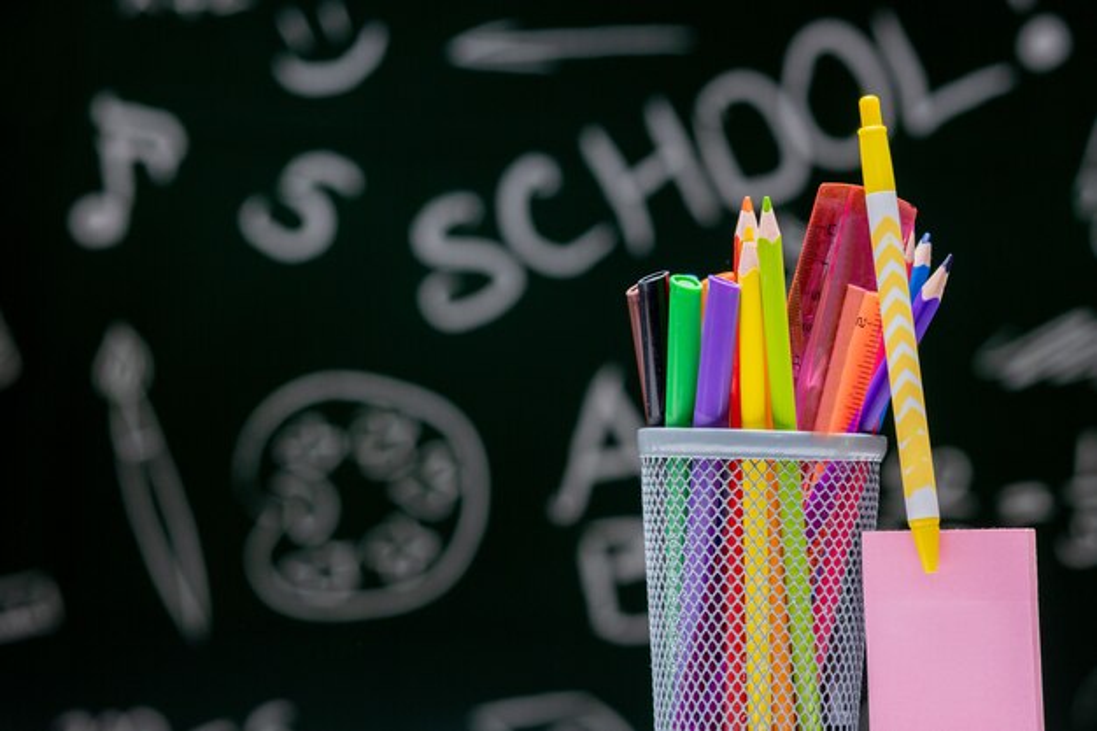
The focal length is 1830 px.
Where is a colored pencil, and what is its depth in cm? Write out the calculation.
Pixel: (740, 235)
Edge pixels: (733, 428), (745, 197)
Span in pixels = √((745 - 733)² + (428 - 197)²) = 231 px
Real span ≈ 7.4 cm
Distance from the camera = focal length · real span / span in pixels = 1830 · 7.4 / 231 = 58.6 cm
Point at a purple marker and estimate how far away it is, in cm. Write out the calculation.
Pixel: (717, 353)
Edge pixels: (708, 425), (724, 279)
Span in pixels = √((724 - 708)² + (425 - 279)²) = 147 px
Real span ≈ 4.6 cm
Distance from the camera = focal length · real span / span in pixels = 1830 · 4.6 / 147 = 57.3 cm
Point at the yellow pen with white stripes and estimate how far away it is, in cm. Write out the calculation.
Pixel: (899, 337)
Edge pixels: (868, 99), (931, 572)
Span in pixels = √((931 - 868)² + (572 - 99)²) = 477 px
Real span ≈ 14.6 cm
Distance from the camera = focal length · real span / span in pixels = 1830 · 14.6 / 477 = 56.0 cm
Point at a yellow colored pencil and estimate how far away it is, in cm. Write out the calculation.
Pixel: (756, 493)
Edge pixels: (749, 241), (759, 728)
Span in pixels = √((759 - 749)² + (728 - 241)²) = 487 px
Real span ≈ 15.3 cm
Distance from the camera = focal length · real span / span in pixels = 1830 · 15.3 / 487 = 57.5 cm
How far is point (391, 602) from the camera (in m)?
0.724
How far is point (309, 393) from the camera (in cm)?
73.3
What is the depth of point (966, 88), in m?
0.750
